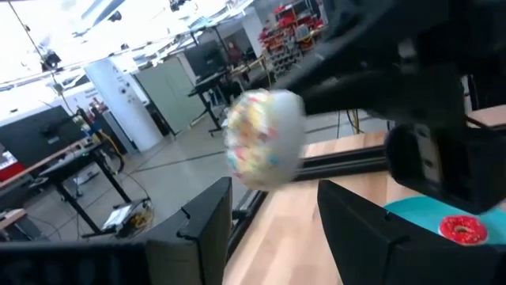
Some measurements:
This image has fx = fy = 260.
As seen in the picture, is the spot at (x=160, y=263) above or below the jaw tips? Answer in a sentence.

The spot at (x=160, y=263) appears below the jaw tips in the picture.

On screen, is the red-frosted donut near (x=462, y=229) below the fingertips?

Yes.

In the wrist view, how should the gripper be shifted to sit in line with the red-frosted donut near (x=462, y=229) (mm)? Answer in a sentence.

The planar move that aligns the end effector with the red-frosted donut near (x=462, y=229) is 247 millimeters to the right and 152 millimeters down.

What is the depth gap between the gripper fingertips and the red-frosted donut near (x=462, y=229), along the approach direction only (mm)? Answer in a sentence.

Only counting the approach direction, the red-frosted donut near (x=462, y=229) is forward of the fingertip plane by 165 millimeters.

